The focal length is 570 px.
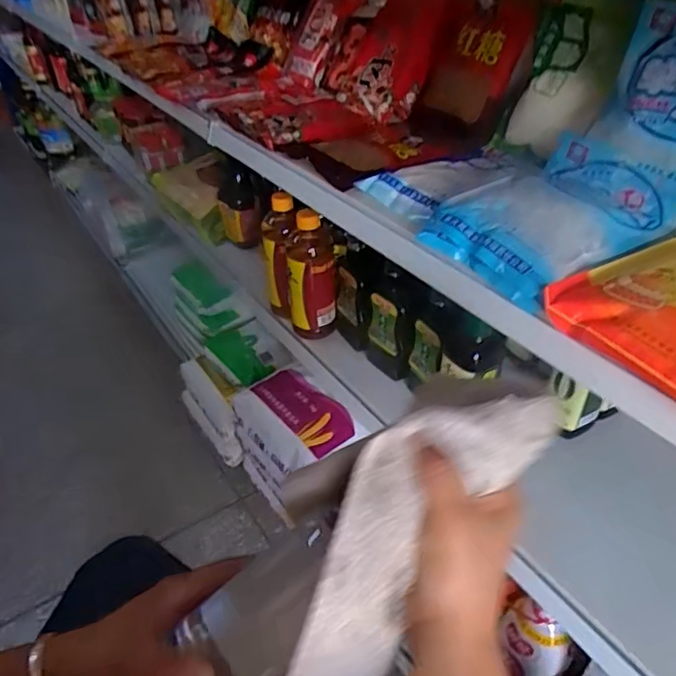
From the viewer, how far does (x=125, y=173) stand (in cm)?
193.3

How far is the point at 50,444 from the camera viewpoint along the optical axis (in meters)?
1.736

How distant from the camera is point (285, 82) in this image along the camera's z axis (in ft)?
3.626

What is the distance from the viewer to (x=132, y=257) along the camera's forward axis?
2.196 m

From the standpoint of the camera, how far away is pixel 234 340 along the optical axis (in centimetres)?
130.3

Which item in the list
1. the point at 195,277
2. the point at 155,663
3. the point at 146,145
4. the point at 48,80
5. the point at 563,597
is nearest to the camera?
the point at 155,663

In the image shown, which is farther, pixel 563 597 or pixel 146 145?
pixel 146 145

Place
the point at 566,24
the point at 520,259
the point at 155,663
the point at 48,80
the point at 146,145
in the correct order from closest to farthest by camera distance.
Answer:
the point at 155,663 < the point at 520,259 < the point at 566,24 < the point at 146,145 < the point at 48,80

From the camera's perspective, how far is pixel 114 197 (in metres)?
2.112

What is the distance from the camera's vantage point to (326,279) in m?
0.896

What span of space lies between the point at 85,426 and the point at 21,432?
0.666ft

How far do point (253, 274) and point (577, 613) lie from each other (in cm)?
92.7

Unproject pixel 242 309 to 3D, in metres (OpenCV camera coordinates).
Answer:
(-0.229, -0.068, 1.355)

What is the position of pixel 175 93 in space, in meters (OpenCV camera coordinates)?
(-0.299, -0.450, 1.044)

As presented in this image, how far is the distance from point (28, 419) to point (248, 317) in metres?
0.951

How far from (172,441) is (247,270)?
560 mm

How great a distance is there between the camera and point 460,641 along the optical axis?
0.276 metres

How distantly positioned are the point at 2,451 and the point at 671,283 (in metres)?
1.807

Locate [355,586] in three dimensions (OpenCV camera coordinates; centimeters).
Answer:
(0.9, 13.1, 29.9)

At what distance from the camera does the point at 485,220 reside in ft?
1.740

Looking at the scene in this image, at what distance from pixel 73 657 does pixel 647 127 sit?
2.112ft

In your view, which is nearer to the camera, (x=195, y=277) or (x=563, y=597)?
(x=563, y=597)

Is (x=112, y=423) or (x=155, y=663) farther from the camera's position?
(x=112, y=423)
